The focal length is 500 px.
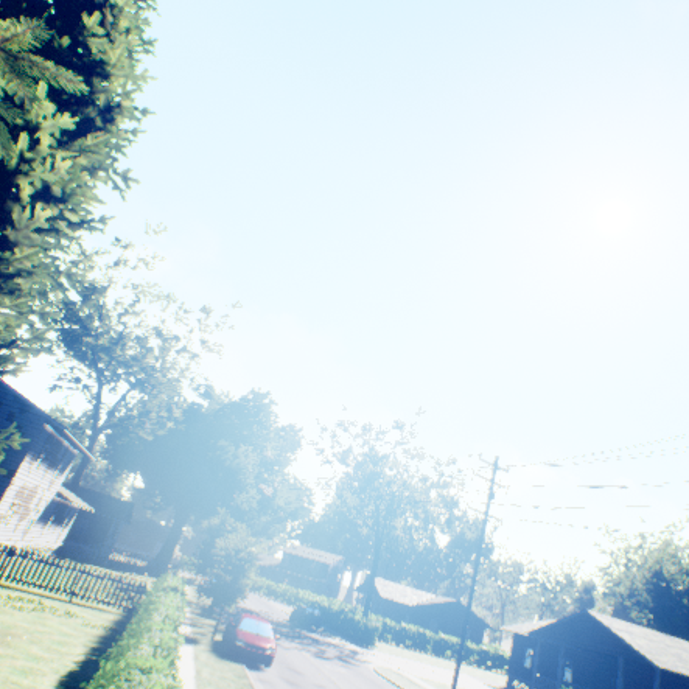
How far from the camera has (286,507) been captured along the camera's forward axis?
7208 centimetres

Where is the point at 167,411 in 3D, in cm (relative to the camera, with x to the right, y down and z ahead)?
(-2328, 946, 6819)

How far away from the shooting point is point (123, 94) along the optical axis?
15466 millimetres

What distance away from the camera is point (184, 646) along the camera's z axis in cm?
1947

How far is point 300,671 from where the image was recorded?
21.3 meters

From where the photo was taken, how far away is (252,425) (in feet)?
248

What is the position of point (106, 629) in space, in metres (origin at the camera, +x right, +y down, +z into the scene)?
(-9.13, 11.13, 19.05)

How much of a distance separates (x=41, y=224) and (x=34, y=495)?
27.8 m

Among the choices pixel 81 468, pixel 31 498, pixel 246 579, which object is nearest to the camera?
pixel 246 579

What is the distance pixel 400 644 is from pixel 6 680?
5186 cm

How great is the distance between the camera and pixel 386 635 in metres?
51.6

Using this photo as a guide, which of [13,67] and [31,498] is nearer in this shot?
[13,67]

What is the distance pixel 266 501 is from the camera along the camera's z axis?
74489 mm

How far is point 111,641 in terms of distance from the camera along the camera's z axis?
57.2ft

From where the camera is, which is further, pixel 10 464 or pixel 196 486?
pixel 196 486

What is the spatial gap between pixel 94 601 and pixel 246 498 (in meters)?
44.2

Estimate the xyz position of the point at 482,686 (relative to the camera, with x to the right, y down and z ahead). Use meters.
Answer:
(10.53, 26.05, 34.33)

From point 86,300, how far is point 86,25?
40006 mm

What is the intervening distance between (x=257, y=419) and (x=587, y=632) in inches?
2246

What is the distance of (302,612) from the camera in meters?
43.6

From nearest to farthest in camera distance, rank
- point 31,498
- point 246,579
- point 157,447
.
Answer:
point 246,579
point 31,498
point 157,447

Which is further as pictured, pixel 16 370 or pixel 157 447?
pixel 157 447

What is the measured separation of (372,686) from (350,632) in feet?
77.9
